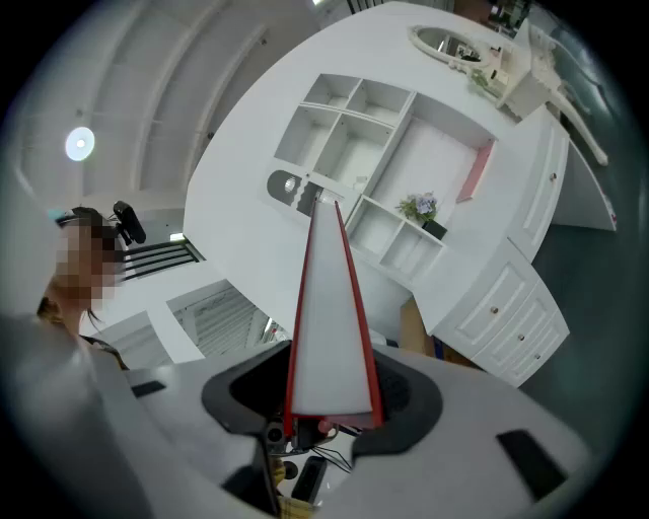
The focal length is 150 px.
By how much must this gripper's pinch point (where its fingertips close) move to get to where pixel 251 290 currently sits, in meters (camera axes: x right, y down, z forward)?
(-0.759, 0.235, 1.408)

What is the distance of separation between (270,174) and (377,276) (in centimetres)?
97.4

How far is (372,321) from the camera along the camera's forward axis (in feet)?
3.622

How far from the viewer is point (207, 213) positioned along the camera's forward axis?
151.9 cm

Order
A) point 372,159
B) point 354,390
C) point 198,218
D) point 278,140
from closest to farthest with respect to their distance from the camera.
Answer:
point 354,390, point 372,159, point 278,140, point 198,218

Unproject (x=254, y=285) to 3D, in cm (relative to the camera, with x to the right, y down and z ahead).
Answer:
(-72.6, 22.9, 148.4)

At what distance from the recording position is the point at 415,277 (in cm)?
80.3

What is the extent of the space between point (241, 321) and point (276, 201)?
9.397ft

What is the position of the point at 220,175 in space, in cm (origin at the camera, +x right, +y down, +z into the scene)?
(-110.6, -92.7, 131.6)

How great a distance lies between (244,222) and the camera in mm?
1336

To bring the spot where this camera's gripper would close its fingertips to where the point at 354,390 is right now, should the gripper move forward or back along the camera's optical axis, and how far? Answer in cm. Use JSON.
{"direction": "back", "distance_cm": 4.3}

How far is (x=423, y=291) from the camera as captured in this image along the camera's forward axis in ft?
2.101

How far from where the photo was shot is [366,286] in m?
1.067

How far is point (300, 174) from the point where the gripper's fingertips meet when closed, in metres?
0.891

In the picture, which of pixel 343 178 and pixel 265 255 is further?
pixel 265 255

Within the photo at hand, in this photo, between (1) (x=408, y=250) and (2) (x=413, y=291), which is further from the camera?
(1) (x=408, y=250)

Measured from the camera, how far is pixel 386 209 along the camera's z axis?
2.303 ft

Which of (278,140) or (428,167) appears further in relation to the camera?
(278,140)

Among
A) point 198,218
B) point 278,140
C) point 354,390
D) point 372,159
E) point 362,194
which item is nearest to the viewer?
point 354,390

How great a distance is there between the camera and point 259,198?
93.1cm

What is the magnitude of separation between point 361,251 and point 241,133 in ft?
5.169

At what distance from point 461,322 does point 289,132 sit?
4.260 ft

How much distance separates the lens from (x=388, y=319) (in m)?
1.053

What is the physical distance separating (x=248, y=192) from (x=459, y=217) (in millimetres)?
1559

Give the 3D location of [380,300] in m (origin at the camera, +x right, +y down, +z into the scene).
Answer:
(0.401, 0.269, 1.049)

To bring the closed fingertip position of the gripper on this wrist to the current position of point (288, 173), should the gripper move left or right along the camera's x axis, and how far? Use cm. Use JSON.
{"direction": "left", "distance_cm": 20.9}

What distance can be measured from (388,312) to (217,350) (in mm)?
3006
